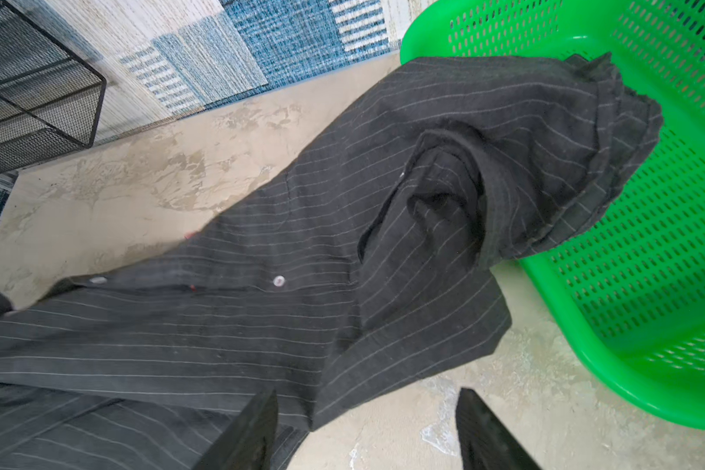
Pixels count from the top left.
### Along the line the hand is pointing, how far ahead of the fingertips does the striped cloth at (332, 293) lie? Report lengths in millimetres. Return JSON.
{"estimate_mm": 189}

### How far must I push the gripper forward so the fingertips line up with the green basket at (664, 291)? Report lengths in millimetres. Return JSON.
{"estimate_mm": 137}

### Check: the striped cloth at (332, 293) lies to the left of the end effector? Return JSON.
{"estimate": true}

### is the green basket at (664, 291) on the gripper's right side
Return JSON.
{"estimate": true}

